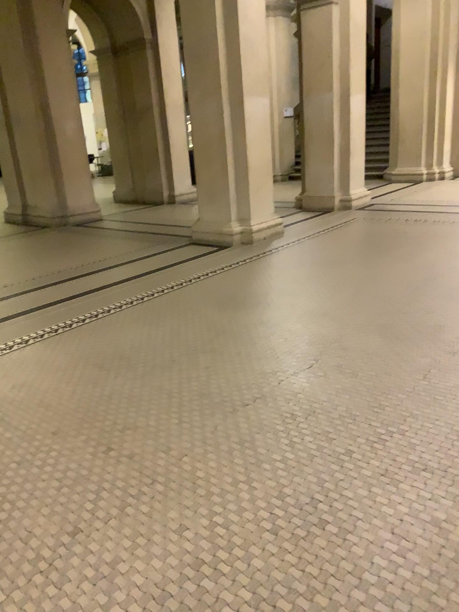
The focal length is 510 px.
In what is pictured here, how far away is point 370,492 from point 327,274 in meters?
3.02

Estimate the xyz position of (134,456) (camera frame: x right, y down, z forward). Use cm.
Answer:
(-42, 70, 228)

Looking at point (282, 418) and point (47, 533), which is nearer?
point (47, 533)

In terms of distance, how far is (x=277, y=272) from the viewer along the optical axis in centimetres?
498

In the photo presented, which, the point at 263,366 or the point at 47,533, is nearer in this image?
the point at 47,533

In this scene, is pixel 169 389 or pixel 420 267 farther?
pixel 420 267

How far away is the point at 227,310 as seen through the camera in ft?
13.3

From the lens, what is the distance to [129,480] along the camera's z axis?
212cm

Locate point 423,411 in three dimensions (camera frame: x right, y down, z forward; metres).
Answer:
(0.94, 0.54, 2.45)

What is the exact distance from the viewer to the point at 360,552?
168 centimetres

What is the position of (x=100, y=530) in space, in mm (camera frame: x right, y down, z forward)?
(-467, 845, 1857)

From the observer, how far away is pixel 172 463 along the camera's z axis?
7.26ft

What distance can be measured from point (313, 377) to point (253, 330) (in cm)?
85

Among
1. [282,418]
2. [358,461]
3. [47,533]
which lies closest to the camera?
[47,533]

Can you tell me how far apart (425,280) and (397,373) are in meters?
1.84

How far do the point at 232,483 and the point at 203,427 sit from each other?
1.49 ft

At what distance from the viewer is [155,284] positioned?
4.93 metres

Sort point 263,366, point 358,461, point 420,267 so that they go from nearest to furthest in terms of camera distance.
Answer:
point 358,461, point 263,366, point 420,267

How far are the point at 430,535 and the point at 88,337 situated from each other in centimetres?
270

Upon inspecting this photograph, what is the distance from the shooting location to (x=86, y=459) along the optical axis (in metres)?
2.28

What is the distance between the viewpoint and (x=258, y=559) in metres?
1.68

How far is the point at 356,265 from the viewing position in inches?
197

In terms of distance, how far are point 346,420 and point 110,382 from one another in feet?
4.57
